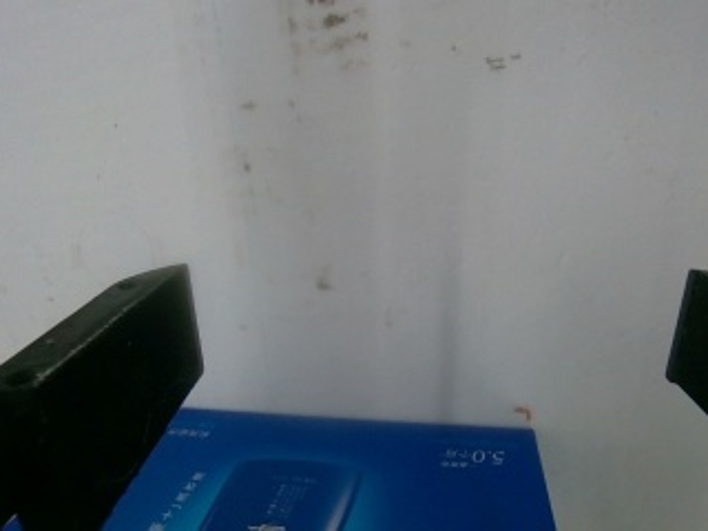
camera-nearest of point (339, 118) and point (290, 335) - Point (339, 118)
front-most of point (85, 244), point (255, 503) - Point (255, 503)
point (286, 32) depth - 240 mm
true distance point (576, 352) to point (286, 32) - 225 mm
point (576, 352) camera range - 253 mm
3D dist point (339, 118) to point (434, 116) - 48 mm
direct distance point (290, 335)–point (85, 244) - 137 mm
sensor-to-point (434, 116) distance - 235 mm
